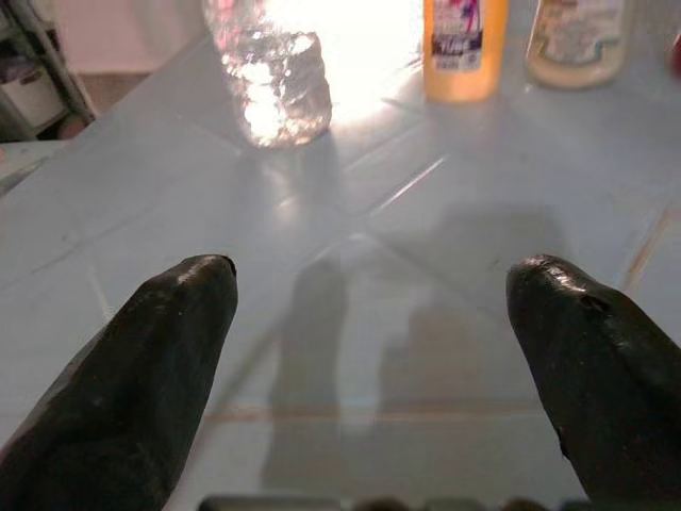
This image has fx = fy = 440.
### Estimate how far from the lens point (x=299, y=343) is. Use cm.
Estimated at 15.8 centimeters.

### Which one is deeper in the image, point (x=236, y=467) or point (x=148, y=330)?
Looks like point (x=236, y=467).

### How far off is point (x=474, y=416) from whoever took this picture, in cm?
Somewhere near 12.8 centimeters.

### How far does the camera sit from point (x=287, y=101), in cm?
Somewhere near 25.1 centimeters.

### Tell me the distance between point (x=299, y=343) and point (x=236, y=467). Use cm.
Around 4.6 centimeters.

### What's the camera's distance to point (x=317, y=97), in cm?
It's 25.8 centimeters away.

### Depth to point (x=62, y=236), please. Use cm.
23.3 centimeters, roughly.

